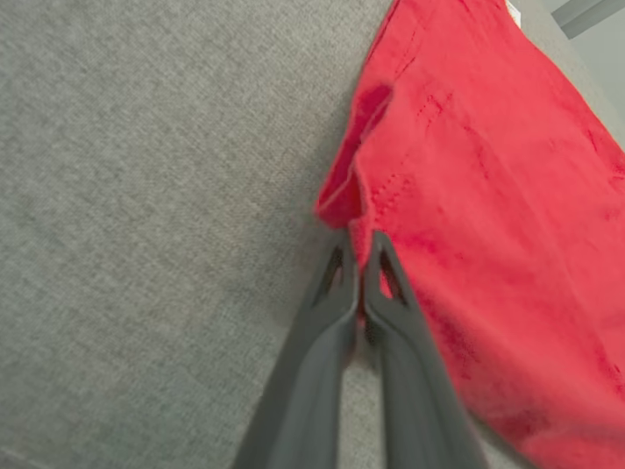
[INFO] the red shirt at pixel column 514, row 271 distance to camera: 0.156 m.
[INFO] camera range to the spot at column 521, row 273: 0.158 m.
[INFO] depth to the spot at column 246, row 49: 0.129 m.
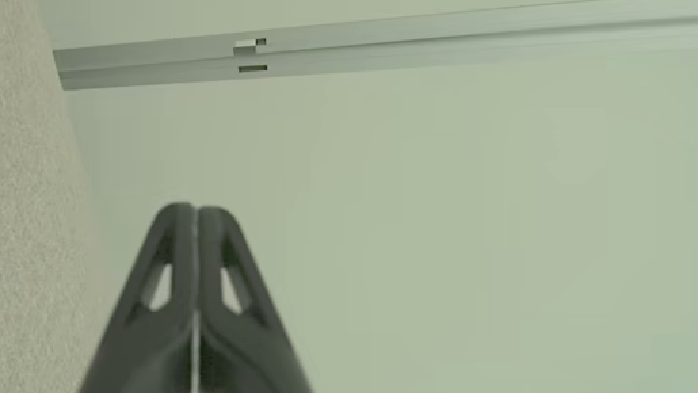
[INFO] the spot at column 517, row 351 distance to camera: 1.146 m.
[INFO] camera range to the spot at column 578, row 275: 1.028 m.
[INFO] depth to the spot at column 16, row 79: 0.306 m.
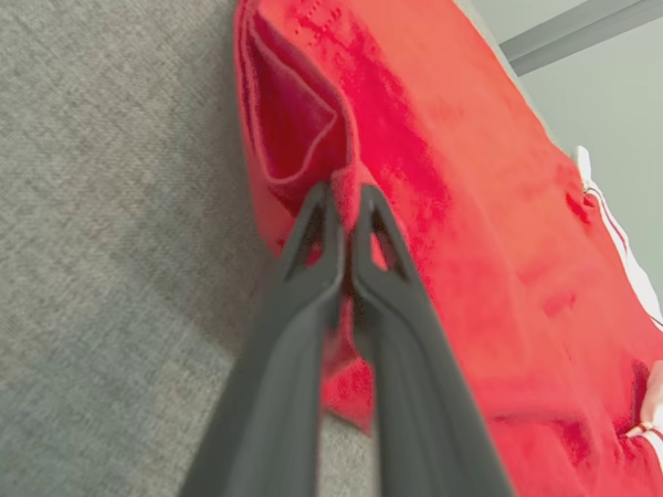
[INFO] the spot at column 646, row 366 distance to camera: 0.325 m.
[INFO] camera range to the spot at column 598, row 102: 0.687 m.
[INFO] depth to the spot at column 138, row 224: 0.117 m.
